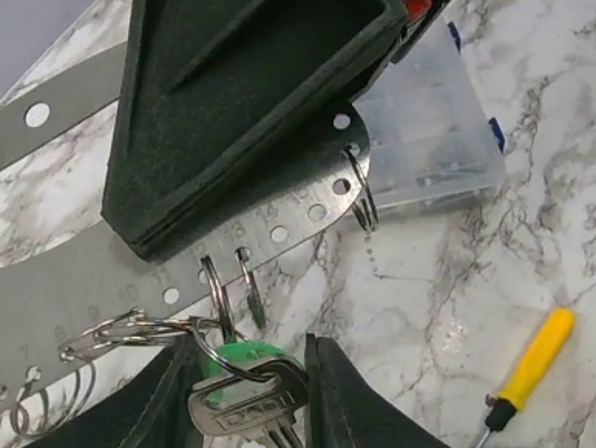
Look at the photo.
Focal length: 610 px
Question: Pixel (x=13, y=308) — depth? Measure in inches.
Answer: Around 6.1 in

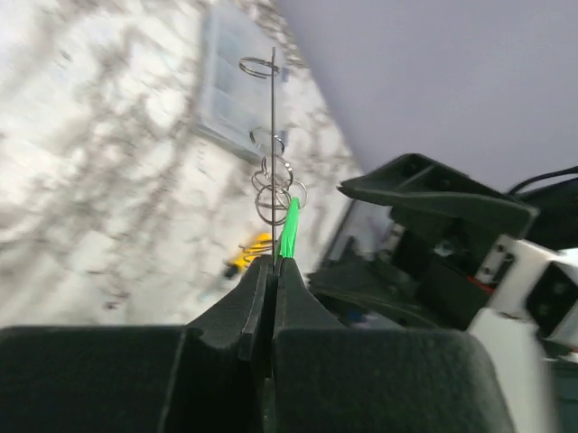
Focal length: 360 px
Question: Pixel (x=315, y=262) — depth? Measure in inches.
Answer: Around 23.6 in

